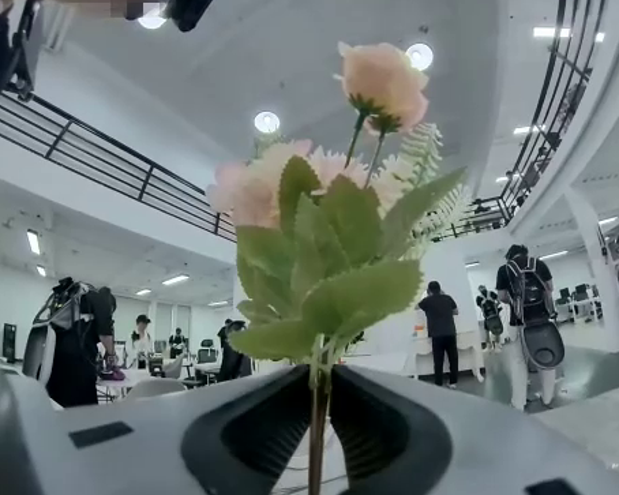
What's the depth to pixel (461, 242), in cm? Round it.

around 392 cm

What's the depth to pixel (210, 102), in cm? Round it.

around 380 cm

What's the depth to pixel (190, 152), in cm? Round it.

around 418 cm

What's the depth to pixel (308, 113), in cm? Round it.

around 444 cm

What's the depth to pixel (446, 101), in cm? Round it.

around 371 cm

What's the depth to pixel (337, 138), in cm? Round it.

around 517 cm

